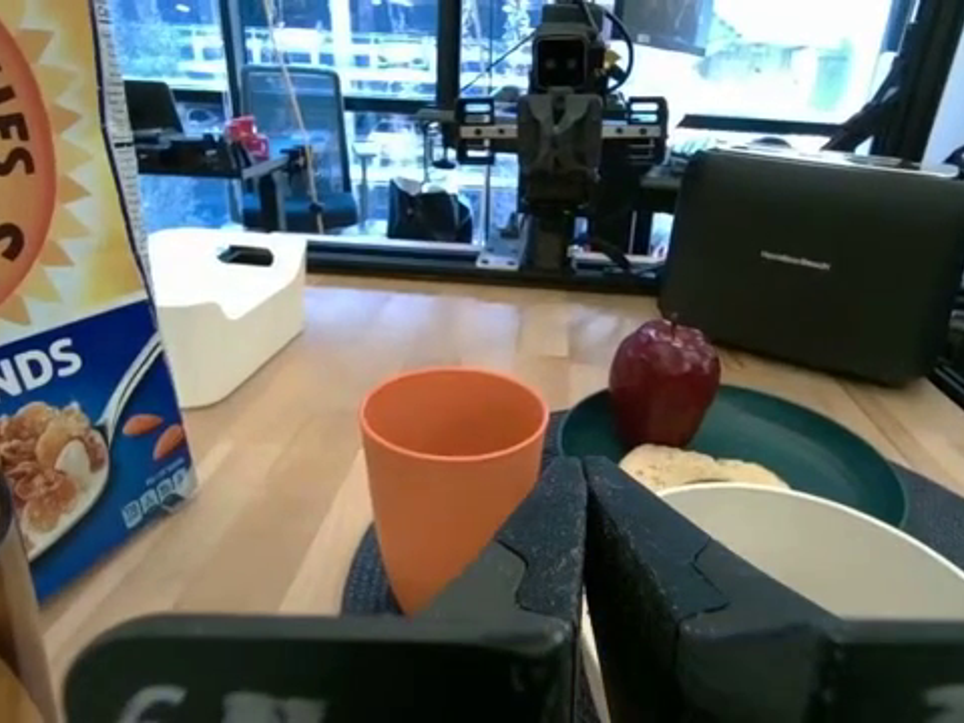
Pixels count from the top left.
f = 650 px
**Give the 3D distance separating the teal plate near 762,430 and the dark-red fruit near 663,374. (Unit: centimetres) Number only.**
10.6

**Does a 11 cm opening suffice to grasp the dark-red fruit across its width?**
yes

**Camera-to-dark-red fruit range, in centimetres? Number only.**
38.5

